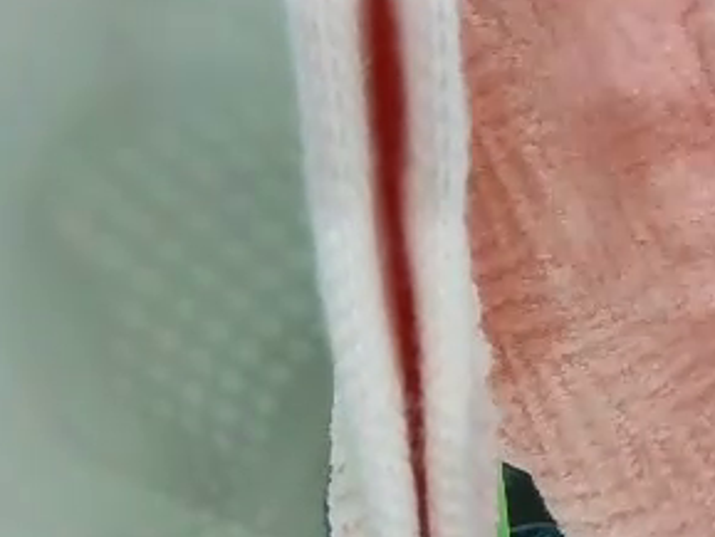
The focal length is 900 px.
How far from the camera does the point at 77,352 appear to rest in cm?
50.0

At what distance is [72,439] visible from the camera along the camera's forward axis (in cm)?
51.5

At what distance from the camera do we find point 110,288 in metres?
0.493

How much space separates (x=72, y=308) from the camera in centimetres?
49.1

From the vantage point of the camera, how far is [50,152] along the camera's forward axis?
0.462m

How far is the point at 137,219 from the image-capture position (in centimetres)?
48.4

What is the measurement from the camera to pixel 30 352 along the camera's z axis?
494 millimetres

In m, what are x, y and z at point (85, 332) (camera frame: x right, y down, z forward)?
(-0.156, 0.037, 0.497)

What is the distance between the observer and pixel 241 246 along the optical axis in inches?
19.73

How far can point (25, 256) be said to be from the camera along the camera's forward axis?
1.563ft

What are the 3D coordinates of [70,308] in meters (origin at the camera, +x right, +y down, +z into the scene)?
(-0.163, 0.022, 0.491)

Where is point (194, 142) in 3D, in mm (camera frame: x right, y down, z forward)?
(-89, -68, 477)
